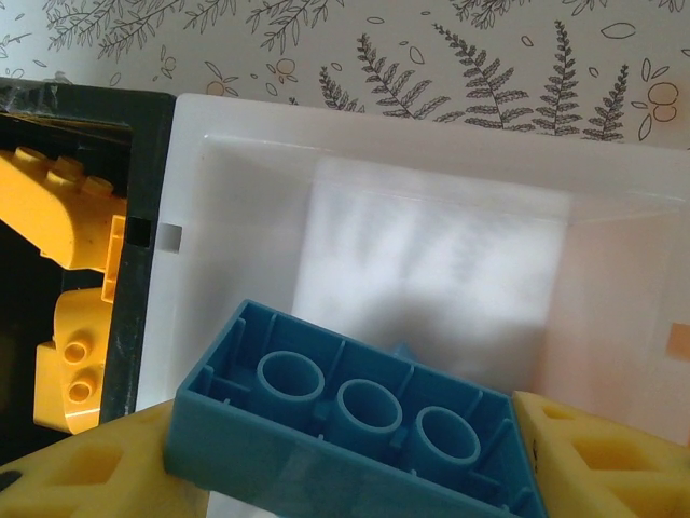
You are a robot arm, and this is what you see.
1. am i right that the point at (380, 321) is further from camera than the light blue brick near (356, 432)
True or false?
True.
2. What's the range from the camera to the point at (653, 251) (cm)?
Its depth is about 8.8 cm.
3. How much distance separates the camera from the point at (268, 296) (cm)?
Estimated at 15.2 cm.
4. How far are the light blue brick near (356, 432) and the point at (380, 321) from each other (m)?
About 0.097 m, straight-line.
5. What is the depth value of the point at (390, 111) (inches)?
The depth is 6.5 in.
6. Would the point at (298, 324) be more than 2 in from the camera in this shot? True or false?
True.
